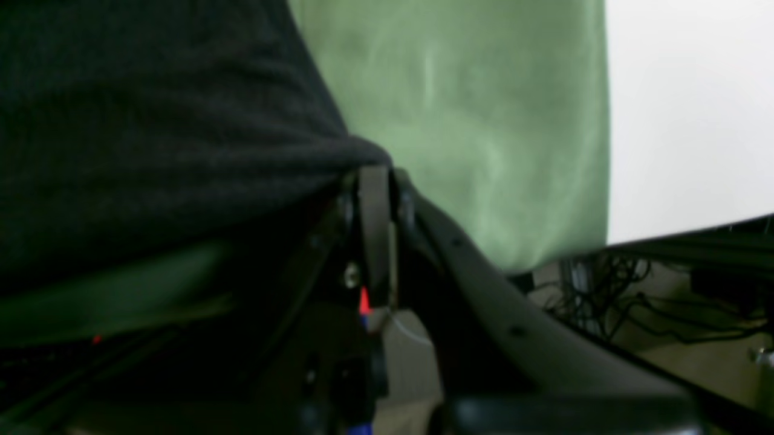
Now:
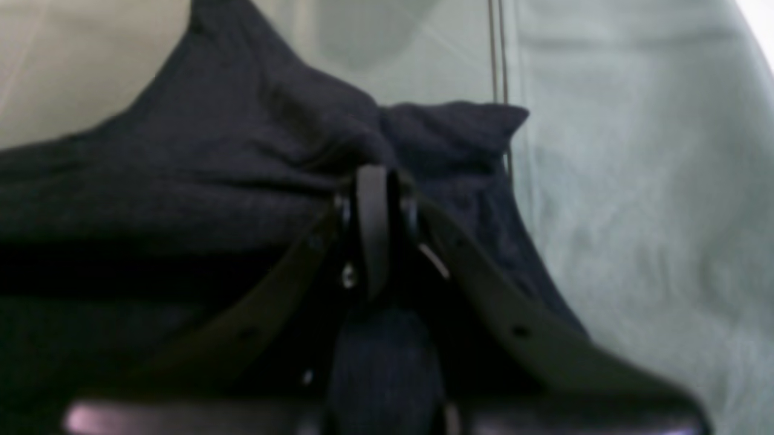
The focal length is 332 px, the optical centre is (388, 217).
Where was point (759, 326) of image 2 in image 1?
[508, 116]
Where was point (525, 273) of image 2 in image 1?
[274, 66]
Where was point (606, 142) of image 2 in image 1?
out of view
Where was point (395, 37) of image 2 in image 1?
out of view
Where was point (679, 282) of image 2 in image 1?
[444, 78]
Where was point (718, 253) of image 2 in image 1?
[484, 48]
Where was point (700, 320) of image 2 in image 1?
[459, 114]
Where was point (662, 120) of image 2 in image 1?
out of view
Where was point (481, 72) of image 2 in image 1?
out of view
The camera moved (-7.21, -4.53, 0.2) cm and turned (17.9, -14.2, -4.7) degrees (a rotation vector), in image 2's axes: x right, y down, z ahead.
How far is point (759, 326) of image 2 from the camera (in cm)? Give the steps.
Match in image 1: (508, 116)
Lens distortion: too large to triangulate
Depth: about 15.4 cm
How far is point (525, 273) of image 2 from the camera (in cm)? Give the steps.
Match in image 1: (274, 66)
Lens distortion: small
Corrected for the turn = (274, 66) rotated by (-17.9, 14.2, 4.7) degrees = (374, 179)
Disparity in x = 374 - 525 = -151 px
Pixels from centre = 374 - 388 = -14 px
Depth = (focal length * move right - pixels from centre * move ahead) / disparity = (332 * (-7.21) - (-14) * 0.2) / (-151) = (-2393.72 - (-2.8)) / (-151) = -2390.92 / (-151) = 15.8 cm
